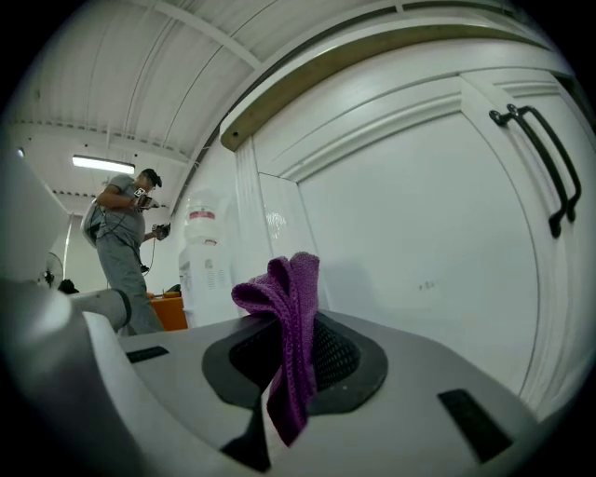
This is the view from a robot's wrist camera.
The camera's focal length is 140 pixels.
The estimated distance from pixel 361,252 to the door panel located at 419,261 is 0.044 m.
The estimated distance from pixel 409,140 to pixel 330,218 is 0.100 m.
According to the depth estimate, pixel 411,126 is 0.084 m from the camera.
